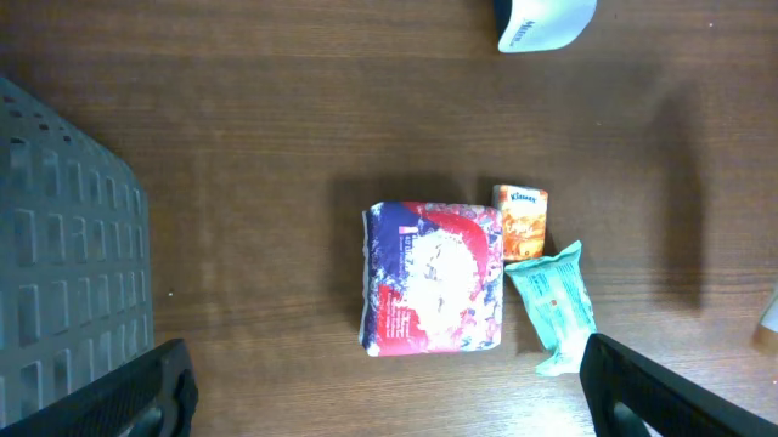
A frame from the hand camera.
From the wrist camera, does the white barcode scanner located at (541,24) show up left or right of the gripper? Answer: I'm going with right.
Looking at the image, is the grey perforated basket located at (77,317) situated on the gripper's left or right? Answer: Left for the grey perforated basket located at (77,317).
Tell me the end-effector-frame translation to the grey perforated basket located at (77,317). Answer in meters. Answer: You'd move 0.188 m left, 0.084 m down and 0.113 m forward.
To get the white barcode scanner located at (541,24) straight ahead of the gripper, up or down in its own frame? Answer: In the end effector's frame, the vertical direction toward the white barcode scanner located at (541,24) is up.
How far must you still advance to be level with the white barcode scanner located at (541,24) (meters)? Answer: Estimated 0.367 m.
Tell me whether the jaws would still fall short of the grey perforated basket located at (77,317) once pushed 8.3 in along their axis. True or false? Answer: False
